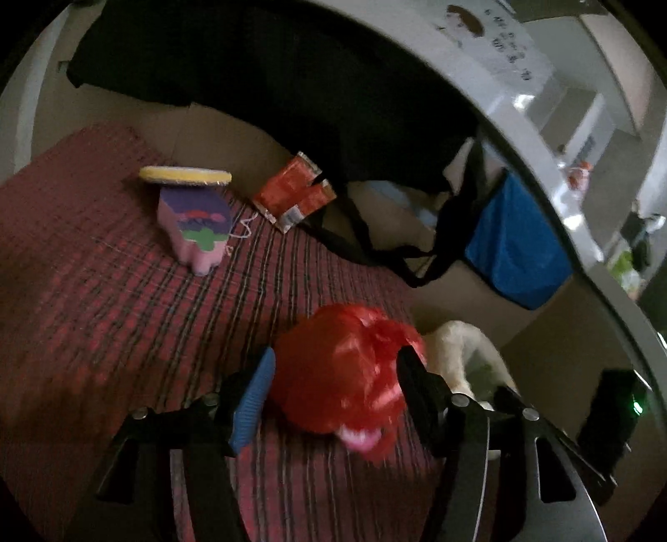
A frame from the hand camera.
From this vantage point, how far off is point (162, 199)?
7.4 in
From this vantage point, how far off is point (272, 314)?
8.4 in
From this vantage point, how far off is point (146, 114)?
9.3 in
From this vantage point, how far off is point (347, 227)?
14.3 in
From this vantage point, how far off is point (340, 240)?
13.8 in
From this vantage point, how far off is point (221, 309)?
7.4 in
